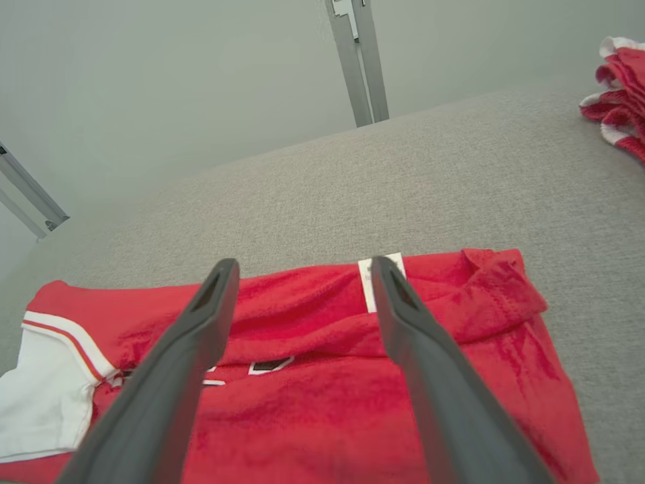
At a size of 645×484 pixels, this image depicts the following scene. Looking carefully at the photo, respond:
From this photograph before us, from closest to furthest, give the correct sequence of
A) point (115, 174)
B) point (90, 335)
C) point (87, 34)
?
point (90, 335), point (87, 34), point (115, 174)

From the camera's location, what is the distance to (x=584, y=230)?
222 millimetres

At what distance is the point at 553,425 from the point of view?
0.14 meters

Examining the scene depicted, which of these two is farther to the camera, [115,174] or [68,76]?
[115,174]

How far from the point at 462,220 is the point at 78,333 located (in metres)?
0.32

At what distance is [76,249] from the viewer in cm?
43.7

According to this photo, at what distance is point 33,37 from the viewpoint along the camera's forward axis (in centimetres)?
66.7

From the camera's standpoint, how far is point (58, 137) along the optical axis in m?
0.82

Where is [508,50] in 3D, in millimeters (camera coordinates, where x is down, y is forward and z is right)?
(-359, 637, 347)

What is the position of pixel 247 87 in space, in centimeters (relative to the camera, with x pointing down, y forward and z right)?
(-34.1, 71.5, -16.5)

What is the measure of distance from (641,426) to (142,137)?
3.160ft

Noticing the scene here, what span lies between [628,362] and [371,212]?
0.601 feet

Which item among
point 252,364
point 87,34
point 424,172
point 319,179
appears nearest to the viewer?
point 252,364

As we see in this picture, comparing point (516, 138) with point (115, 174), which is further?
point (115, 174)

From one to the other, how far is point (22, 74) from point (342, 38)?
77.7 cm

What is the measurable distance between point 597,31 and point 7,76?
1280 millimetres

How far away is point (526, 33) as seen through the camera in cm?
61.7

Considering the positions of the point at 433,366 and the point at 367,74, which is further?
the point at 367,74

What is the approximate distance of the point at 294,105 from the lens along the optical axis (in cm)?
73.4

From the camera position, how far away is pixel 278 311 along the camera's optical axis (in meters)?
0.21

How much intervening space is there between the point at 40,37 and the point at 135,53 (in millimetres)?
232

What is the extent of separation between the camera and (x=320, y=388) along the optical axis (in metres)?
0.19

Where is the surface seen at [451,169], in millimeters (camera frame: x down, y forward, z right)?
(-65, 306, 115)
